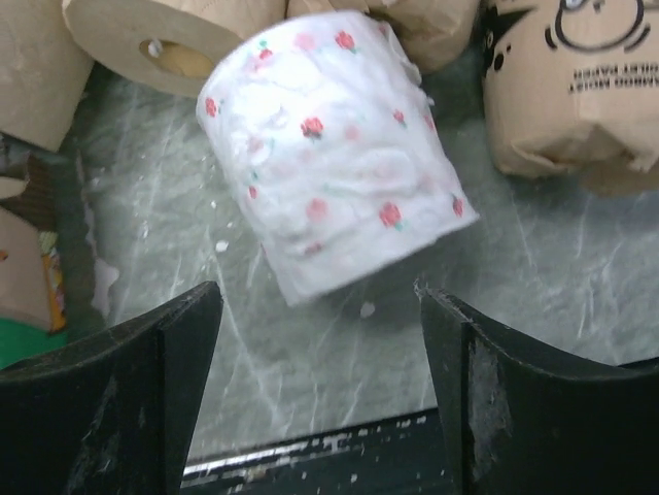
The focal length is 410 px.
Q: Moving the tan roll at [168, 35] away from the photo's centre by pulling: which side is the puller on, right or left?
A: left
Q: After a left-right flip of the image, is the tan roll at [168, 35] to the right or left of the white roll at [314, 116]?
A: right
Q: Suppose the wrist-camera picture is spun 180 degrees. Of the tan roll at [168, 35] or the white roll at [314, 116], which ends up closer to the image's bottom?
A: the tan roll
Q: Which side of the white roll at [314, 116], left or right as the camera sees it, would you poke so that it slides closer to the printed tan-wrapped roll at [570, 76]?
A: left
